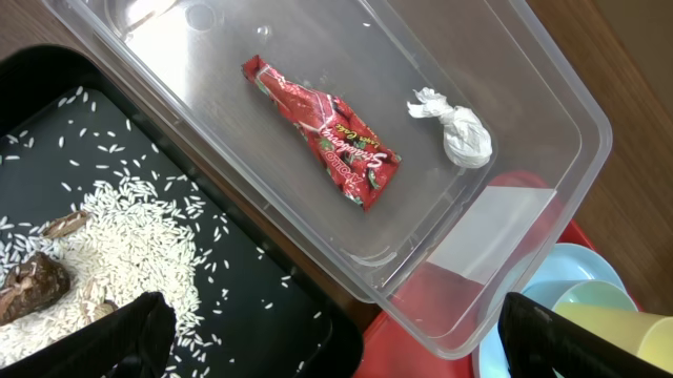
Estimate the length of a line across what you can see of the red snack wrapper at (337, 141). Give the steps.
Physical span ≈ 13.6 cm
Edges: (253, 58), (384, 188)
Span in the image = √((384 − 253)² + (188 − 58)²) = 185 px
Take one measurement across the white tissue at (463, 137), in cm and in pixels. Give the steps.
Physical span ≈ 7.9 cm
Edges: (421, 90), (486, 163)
Span in the image = √((486 − 421)² + (163 − 90)²) = 98 px
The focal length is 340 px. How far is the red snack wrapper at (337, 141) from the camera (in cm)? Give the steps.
Depth = focal length × physical span ÷ span in the image = 340 × 13.6 ÷ 185 = 25.0 cm
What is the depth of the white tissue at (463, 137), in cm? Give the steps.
Depth = focal length × physical span ÷ span in the image = 340 × 7.9 ÷ 98 = 27.4 cm
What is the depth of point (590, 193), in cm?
35.5
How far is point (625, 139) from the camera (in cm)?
37.3
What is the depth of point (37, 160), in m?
0.211
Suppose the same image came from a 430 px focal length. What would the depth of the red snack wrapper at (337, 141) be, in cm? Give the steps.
Depth = focal length × physical span ÷ span in the image = 430 × 13.6 ÷ 185 = 31.6 cm
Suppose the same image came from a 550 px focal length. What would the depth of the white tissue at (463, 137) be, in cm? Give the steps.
Depth = focal length × physical span ÷ span in the image = 550 × 7.9 ÷ 98 = 44.3 cm
